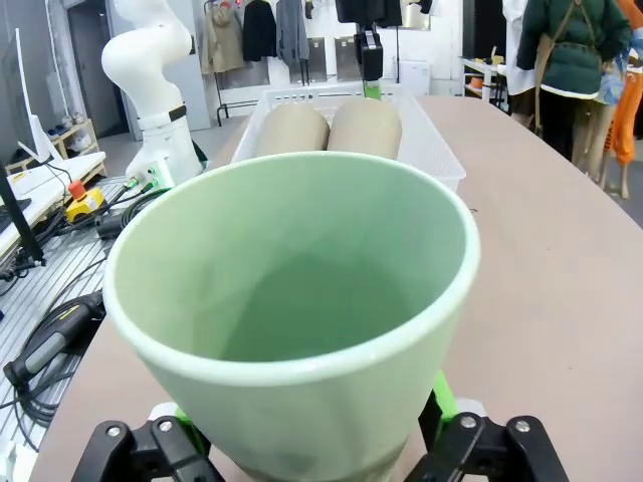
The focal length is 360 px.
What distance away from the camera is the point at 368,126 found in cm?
36.6

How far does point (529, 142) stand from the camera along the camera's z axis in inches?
21.86

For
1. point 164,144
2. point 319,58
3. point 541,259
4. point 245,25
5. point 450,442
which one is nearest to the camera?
point 450,442

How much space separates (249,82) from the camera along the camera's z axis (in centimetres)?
366.9

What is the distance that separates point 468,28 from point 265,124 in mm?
3975

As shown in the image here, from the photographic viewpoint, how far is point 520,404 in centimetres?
19.5

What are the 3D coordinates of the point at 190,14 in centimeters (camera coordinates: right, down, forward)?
(-133.3, -241.7, 294.3)

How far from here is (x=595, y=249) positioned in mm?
308

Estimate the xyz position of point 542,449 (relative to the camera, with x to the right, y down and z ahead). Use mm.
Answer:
(58, 51, 74)

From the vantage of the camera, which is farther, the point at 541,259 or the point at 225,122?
the point at 225,122

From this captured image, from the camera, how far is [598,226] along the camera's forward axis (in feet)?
1.12

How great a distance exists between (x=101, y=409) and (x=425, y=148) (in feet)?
1.31

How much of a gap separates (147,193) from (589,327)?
31.43 inches

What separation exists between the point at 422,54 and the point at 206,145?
7.912 ft

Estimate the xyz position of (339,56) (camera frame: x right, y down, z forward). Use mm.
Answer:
(169, -2095, 3474)

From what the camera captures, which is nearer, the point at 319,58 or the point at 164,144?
the point at 164,144

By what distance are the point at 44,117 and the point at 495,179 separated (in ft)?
11.26

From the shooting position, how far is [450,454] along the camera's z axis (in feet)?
0.26

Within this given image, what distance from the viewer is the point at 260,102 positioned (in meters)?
0.47

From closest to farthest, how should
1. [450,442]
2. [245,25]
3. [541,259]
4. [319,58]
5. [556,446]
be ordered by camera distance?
1. [450,442]
2. [556,446]
3. [541,259]
4. [245,25]
5. [319,58]

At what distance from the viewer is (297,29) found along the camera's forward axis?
3.18 metres

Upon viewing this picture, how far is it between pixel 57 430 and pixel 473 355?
0.30 m

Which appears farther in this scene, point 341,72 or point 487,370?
point 341,72
